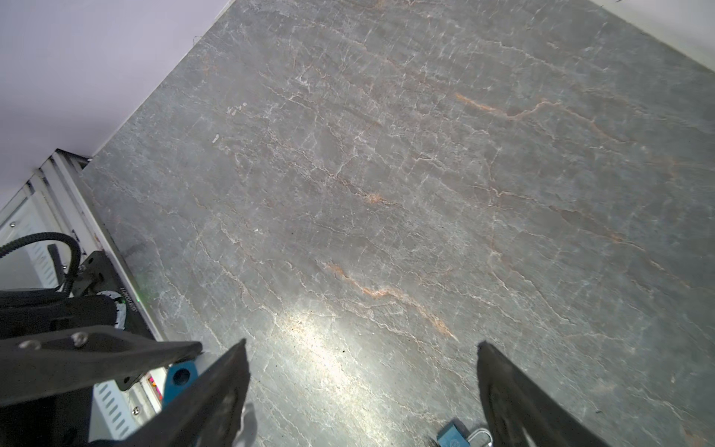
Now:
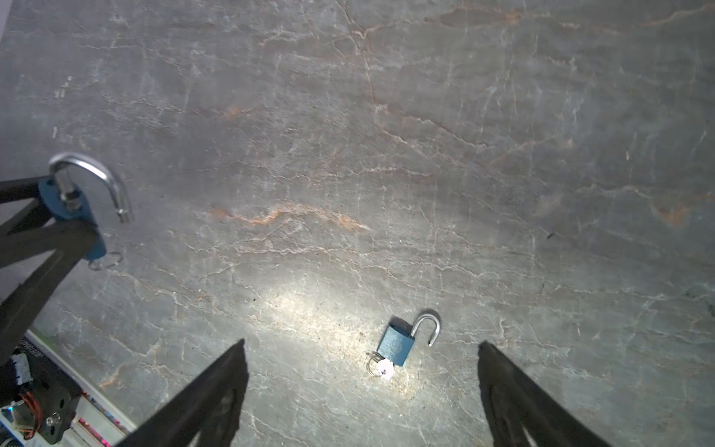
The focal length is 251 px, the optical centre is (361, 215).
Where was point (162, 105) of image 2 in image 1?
[317, 164]
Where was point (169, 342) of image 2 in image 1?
[257, 352]
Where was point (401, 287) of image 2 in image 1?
[469, 397]
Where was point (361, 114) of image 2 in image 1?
[478, 251]
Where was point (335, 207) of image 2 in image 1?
[435, 311]
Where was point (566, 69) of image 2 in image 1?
[645, 295]
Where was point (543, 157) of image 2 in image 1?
[609, 351]
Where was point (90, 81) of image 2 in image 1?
[261, 116]
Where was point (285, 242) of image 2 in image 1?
[385, 318]
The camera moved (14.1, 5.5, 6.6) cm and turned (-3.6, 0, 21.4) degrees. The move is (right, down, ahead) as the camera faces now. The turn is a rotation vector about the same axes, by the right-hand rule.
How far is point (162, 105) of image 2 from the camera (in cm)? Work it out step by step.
Match in image 1: (317, 164)
Lens distortion: small, but non-square pixels can throw off triangulation
Depth by eye: about 28.6 cm
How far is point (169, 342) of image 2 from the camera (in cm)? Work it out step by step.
Match in image 1: (257, 352)
Lens distortion: small, but non-square pixels can throw off triangulation
Depth by eye: about 27.5 cm
